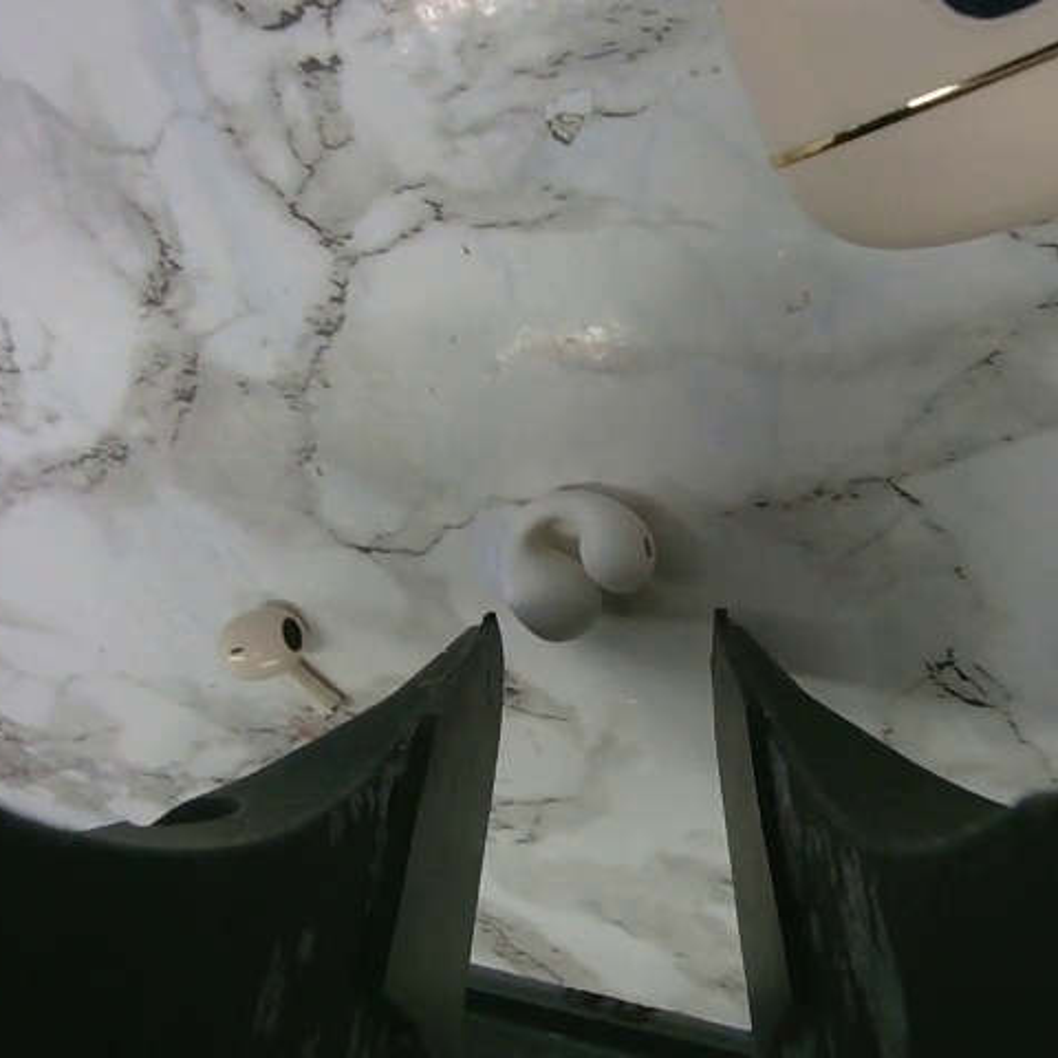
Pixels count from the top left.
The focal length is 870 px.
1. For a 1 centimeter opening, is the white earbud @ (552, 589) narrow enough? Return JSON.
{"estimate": false}
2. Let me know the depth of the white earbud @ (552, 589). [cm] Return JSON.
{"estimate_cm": 14.7}
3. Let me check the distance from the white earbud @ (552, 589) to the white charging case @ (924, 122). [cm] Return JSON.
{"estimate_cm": 9.3}
